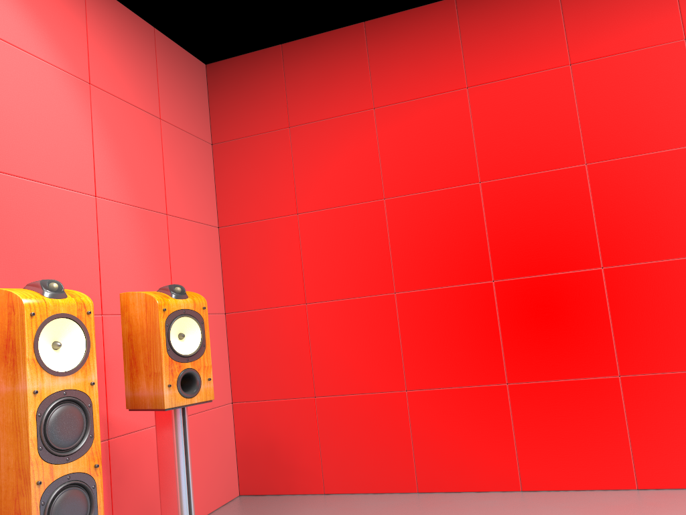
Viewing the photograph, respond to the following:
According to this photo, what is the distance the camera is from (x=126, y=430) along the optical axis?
248 centimetres

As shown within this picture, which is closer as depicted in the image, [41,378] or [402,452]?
[41,378]

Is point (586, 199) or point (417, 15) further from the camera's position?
point (417, 15)

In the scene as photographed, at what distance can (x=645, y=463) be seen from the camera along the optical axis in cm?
265

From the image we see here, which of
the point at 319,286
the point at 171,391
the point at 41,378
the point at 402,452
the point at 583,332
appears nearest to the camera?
the point at 41,378

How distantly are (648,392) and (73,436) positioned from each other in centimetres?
237

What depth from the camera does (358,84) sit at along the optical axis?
3.24 metres

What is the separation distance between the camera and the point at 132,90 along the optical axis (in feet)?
9.35

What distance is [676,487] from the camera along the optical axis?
2602 millimetres

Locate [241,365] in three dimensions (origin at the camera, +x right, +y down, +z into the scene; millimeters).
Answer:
(-568, 606, 3326)

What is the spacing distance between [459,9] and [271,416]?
2.38 metres

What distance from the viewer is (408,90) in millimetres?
3147

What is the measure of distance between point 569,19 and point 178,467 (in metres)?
2.66

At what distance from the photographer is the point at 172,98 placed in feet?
10.4

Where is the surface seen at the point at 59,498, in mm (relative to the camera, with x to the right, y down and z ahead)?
(-701, 595, 1468)

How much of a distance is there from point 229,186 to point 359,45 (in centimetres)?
108

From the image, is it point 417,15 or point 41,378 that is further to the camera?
point 417,15

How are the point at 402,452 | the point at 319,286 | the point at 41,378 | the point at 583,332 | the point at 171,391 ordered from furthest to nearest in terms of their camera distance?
the point at 319,286 > the point at 402,452 > the point at 583,332 > the point at 171,391 > the point at 41,378

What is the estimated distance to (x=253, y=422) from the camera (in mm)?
3273

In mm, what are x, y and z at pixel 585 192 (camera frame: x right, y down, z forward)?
(1153, -310, 2822)

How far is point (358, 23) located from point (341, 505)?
99.2 inches

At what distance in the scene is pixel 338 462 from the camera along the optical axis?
310 centimetres

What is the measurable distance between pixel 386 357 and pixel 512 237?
2.88ft
